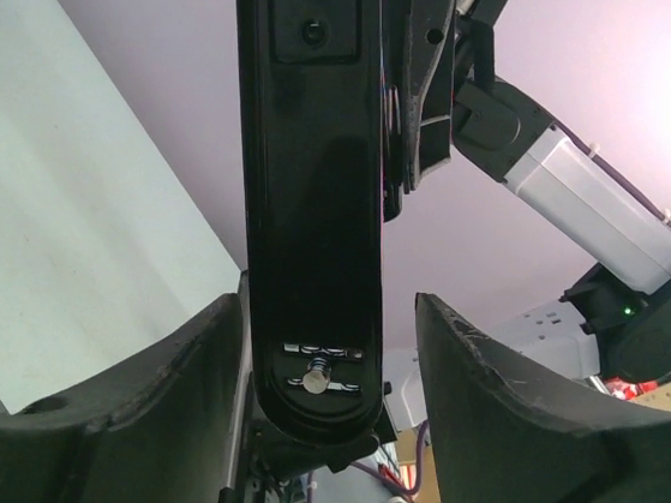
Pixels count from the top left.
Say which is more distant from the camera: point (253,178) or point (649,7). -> point (649,7)
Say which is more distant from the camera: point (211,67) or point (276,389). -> point (211,67)
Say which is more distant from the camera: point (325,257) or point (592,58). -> point (592,58)
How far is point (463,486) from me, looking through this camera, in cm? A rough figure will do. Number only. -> 9
